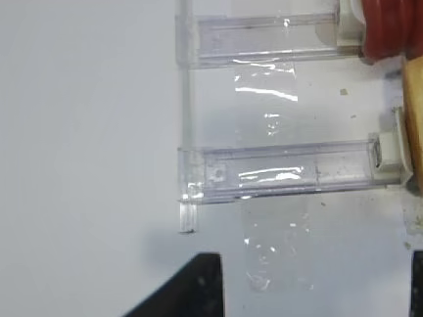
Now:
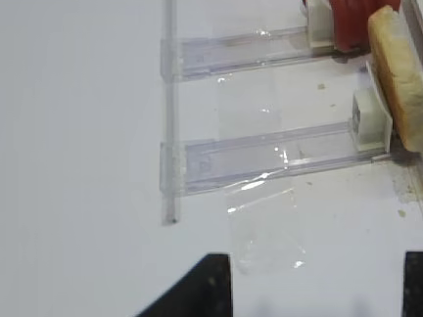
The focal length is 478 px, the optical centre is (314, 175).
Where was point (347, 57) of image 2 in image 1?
[374, 57]
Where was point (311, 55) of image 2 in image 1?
[337, 51]
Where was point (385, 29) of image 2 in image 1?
[421, 101]
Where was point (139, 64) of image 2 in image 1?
[152, 40]
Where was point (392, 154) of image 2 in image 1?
[406, 185]
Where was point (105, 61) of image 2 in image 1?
[115, 31]
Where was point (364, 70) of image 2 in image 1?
[390, 77]
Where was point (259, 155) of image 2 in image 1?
[276, 167]
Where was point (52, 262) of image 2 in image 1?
[77, 263]
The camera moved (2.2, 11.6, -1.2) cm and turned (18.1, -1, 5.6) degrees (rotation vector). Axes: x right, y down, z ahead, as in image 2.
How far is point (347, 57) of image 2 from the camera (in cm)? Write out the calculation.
Match in image 1: (374, 57)
Lens distortion: small
Corrected for the turn = (374, 57) rotated by (-18.1, 1, -5.6) degrees = (377, 205)
Shift in y = 205 - 57 = 148 px
Pixels from centre = 205 - 175 = 30 px
Depth = (focal length · move down - pixels from centre · move ahead) / shift = (478 · 11.6 - 30 · (-1.2)) / 148 = (5544.8 - (-36)) / 148 = 5580.8 / 148 = 37.7 cm
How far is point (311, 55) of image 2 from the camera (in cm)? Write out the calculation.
Match in image 1: (337, 51)
Lens distortion: small
Corrected for the turn = (337, 51) rotated by (-18.1, 1, -5.6) degrees = (340, 202)
Shift in y = 202 - 55 = 147 px
Pixels from centre = 202 - 175 = 27 px
Depth = (focal length · move down - pixels from centre · move ahead) / shift = (478 · 11.6 - 27 · (-1.2)) / 147 = (5544.8 - (-32.4)) / 147 = 5577.2 / 147 = 37.9 cm
